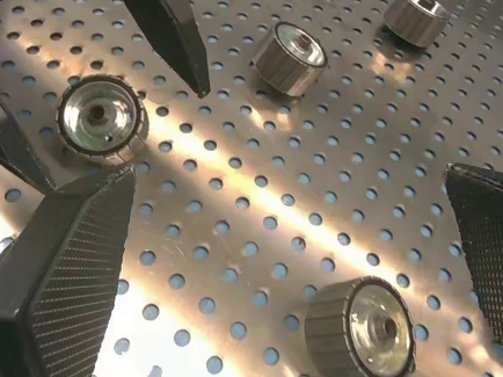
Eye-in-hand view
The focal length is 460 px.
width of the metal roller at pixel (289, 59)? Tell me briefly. 3.7cm
